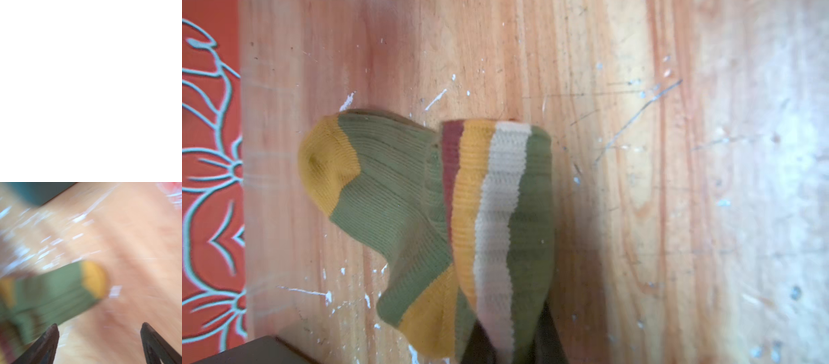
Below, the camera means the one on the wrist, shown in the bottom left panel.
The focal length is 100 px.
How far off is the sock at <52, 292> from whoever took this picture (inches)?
7.7 inches
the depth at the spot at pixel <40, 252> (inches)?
8.1 inches
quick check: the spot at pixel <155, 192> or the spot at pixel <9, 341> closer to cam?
The spot at pixel <9, 341>
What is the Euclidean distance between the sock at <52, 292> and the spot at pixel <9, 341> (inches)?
3.3 inches
